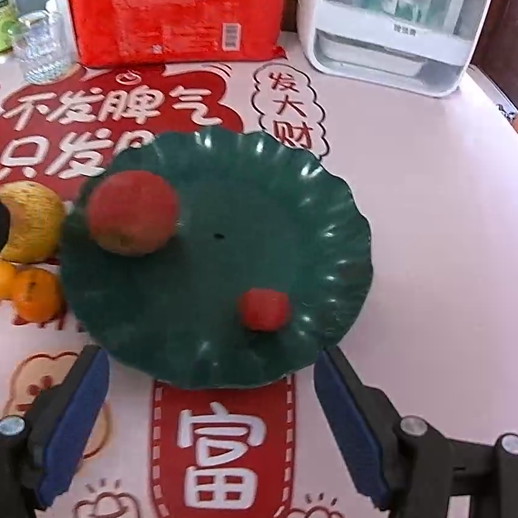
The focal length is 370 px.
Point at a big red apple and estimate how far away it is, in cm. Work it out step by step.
Pixel: (132, 211)
Edge pixels: (83, 210), (178, 215)
Apparent size = sqrt((178 - 83)**2 + (215 - 210)**2) = 95 px
Actual size ~ 6.8 cm
Depth = focal length * actual size / apparent size = 370 * 6.8 / 95 = 26.5 cm
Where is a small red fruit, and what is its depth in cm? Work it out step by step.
Pixel: (263, 309)
Edge pixels: (237, 310), (290, 310)
Apparent size = 290 - 237 = 53 px
Actual size ~ 3.5 cm
Depth = focal length * actual size / apparent size = 370 * 3.5 / 53 = 24.4 cm
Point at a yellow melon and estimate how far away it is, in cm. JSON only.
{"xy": [33, 223], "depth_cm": 25.4}
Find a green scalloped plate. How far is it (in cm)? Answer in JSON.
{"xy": [271, 186], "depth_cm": 32.0}
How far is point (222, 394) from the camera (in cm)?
23.4
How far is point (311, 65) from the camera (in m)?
0.48
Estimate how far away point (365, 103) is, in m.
0.43
